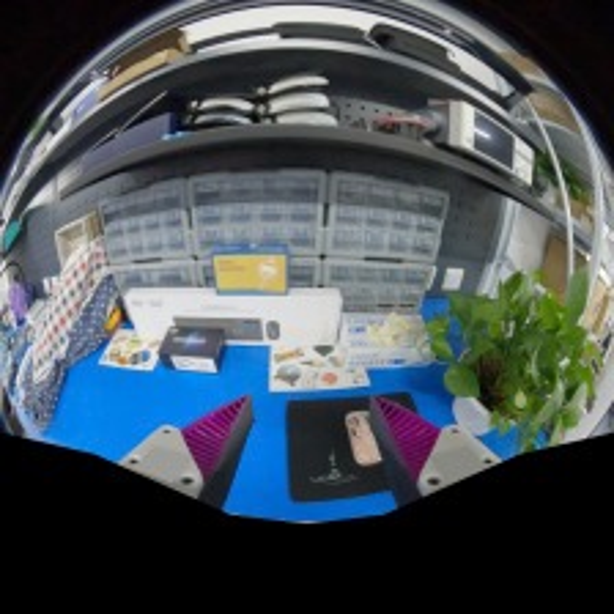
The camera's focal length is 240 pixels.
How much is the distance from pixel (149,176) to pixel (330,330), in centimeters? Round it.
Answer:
68
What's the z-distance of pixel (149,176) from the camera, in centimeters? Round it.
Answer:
51
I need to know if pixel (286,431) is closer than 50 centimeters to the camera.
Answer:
yes
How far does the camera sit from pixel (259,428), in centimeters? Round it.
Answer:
39
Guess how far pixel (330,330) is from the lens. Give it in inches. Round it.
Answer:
22
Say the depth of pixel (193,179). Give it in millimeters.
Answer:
397
